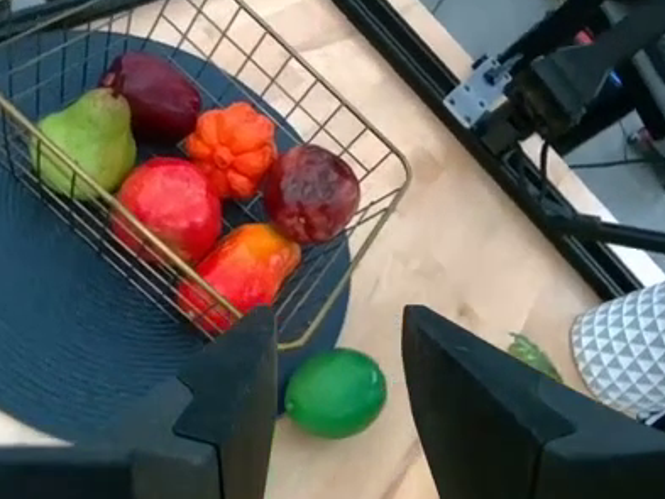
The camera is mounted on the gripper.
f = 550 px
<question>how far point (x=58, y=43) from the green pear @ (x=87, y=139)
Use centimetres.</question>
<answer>15.7</answer>
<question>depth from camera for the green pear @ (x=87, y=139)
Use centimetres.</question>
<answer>36.7</answer>
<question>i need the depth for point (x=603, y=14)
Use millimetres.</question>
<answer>1116</answer>
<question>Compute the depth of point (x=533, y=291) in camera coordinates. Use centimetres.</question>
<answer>69.0</answer>
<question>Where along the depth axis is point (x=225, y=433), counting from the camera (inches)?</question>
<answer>2.3</answer>
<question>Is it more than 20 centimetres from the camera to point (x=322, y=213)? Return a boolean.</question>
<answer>true</answer>
